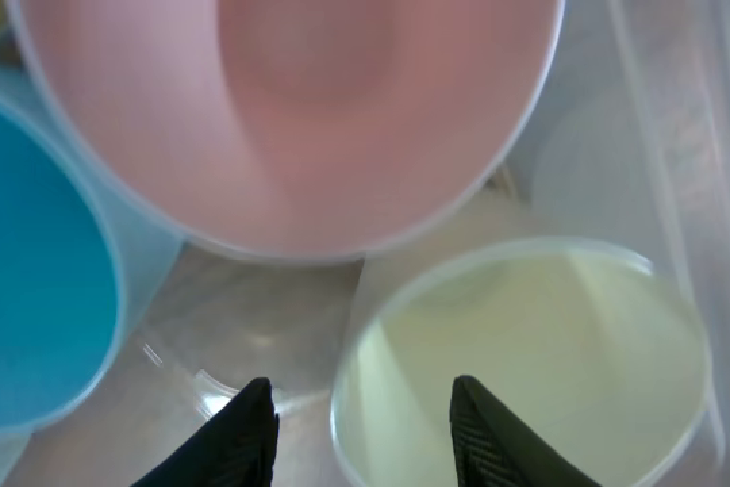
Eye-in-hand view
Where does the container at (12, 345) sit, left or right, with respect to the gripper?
left
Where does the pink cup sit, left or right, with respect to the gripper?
left
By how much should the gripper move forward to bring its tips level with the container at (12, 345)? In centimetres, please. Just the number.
1.5
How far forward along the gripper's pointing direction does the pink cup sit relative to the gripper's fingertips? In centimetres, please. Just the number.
8.2
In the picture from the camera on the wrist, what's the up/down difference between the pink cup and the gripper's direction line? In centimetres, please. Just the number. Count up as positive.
4.4
